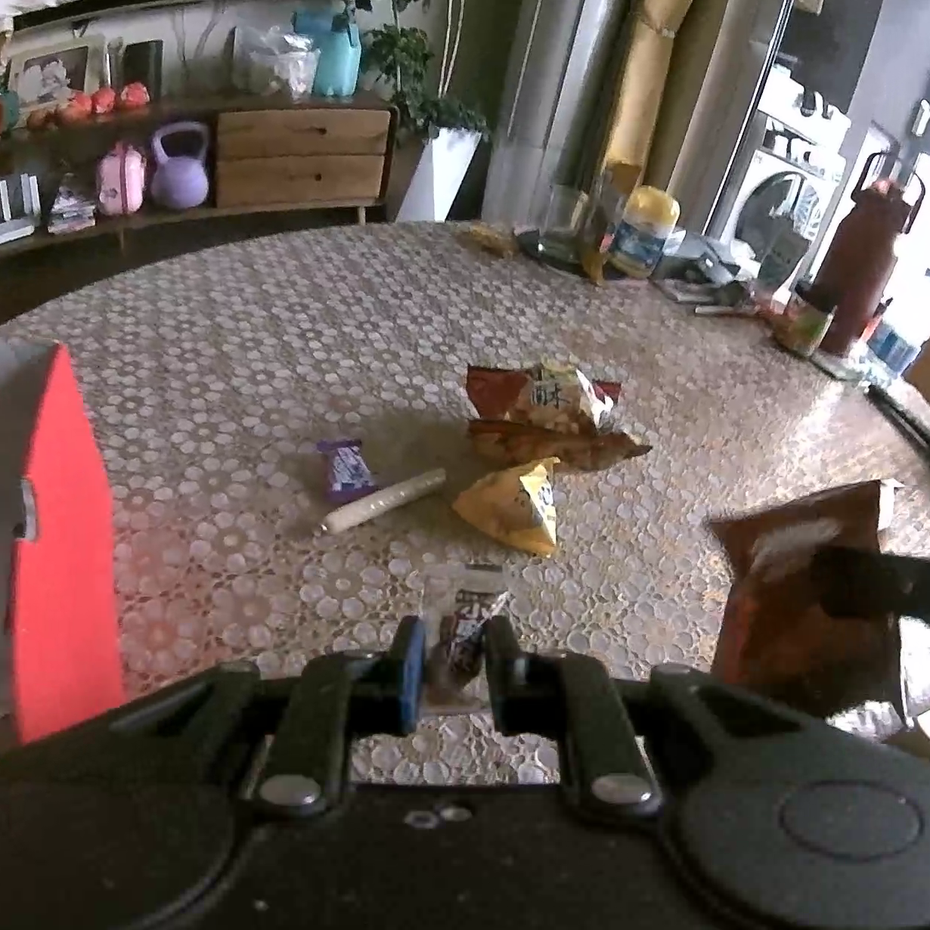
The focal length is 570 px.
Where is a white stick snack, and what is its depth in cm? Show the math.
Position in the image: (388, 499)
Endpoints: (315, 531), (445, 473)
Size in pixels = √((445 - 315)² + (531 - 473)²) = 142 px
True size ≈ 8.3 cm
Distance = focal length · true size / size in pixels = 570 · 8.3 / 142 = 33.3 cm
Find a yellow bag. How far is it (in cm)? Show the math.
Position in the image: (516, 508)
Endpoints: (451, 505), (554, 507)
Size in pixels = √((554 - 451)² + (507 - 505)²) = 103 px
True size ≈ 5.8 cm
Distance = focal length · true size / size in pixels = 570 · 5.8 / 103 = 32.1 cm
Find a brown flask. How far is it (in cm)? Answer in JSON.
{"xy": [860, 268], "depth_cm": 55.9}
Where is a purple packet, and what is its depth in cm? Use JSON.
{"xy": [345, 469], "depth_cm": 32.1}
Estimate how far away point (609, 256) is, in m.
0.622
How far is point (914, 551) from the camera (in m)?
0.393
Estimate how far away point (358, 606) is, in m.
0.274
